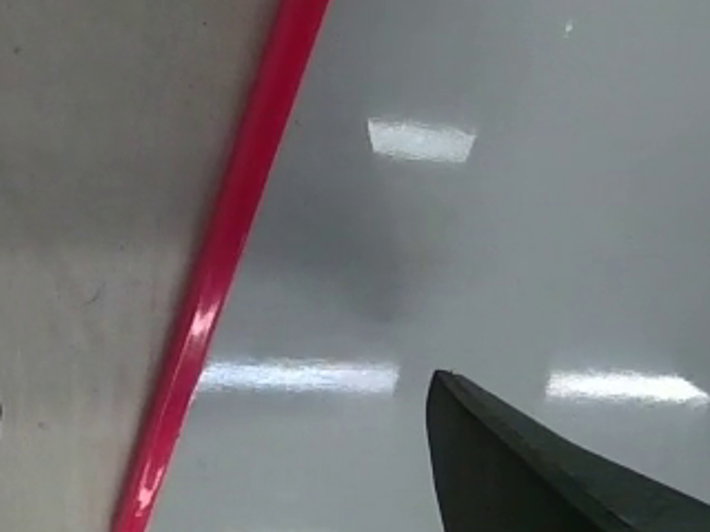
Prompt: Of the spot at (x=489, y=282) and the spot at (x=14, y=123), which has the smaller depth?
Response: spot at (x=14, y=123)

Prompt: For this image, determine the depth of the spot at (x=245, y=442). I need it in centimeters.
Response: 18.1

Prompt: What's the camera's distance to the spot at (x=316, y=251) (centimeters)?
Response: 15.8

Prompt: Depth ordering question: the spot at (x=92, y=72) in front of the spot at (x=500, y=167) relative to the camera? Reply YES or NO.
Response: YES

